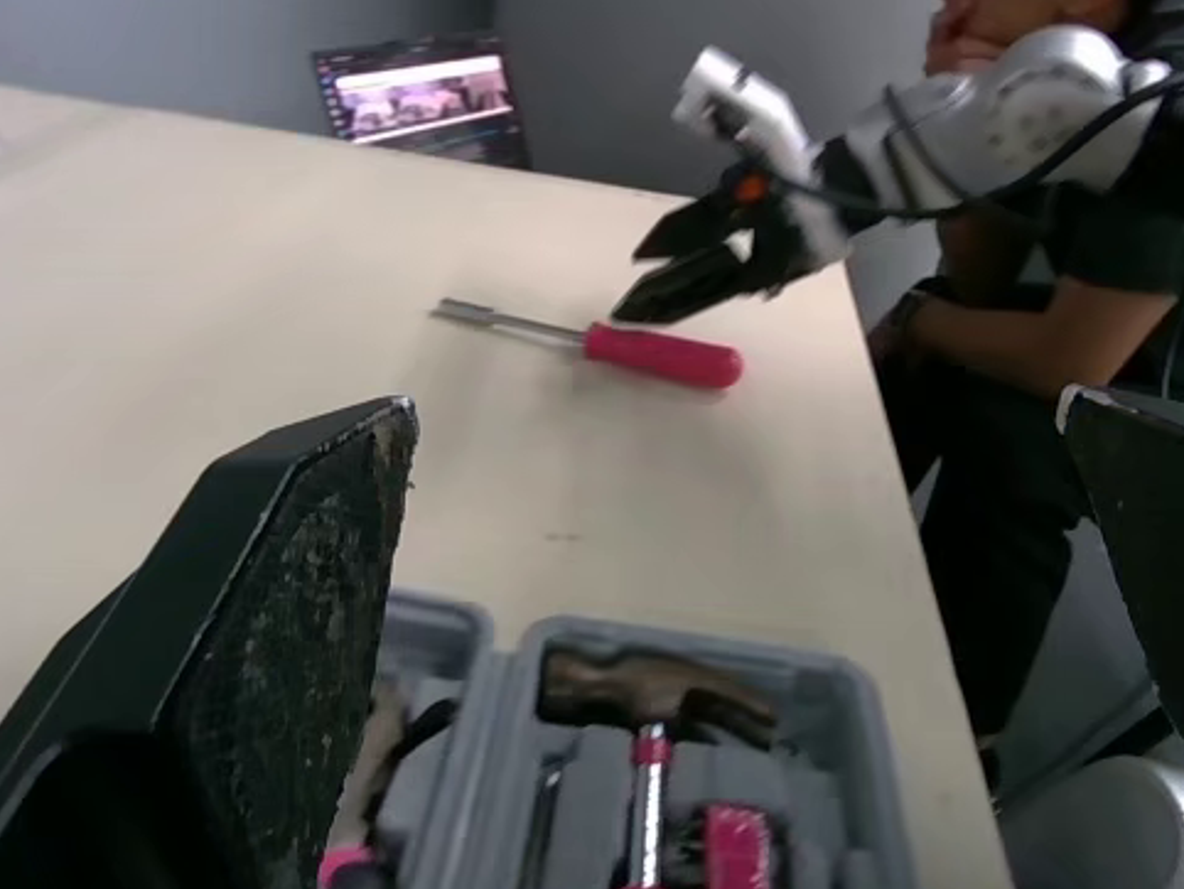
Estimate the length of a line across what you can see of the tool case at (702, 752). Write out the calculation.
Physical span ≈ 14.0 cm
Edges: (413, 752), (890, 752)
Apparent span = 890 - 413 = 477 px
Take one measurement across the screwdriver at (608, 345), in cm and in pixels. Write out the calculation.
Physical span ≈ 17.3 cm
Edges: (433, 311), (741, 372)
Apparent span = √((741 - 433)² + (372 - 311)²) = 314 px
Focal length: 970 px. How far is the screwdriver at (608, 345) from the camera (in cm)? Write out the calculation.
Depth = focal length · physical span / apparent span = 970 · 17.3 / 314 = 53.4 cm
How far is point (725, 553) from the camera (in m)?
0.39
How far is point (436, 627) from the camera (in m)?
0.31
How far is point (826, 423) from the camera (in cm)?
49.2
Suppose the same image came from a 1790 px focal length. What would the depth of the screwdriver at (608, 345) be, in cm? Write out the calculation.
Depth = focal length · physical span / apparent span = 1790 · 17.3 / 314 = 98.6 cm
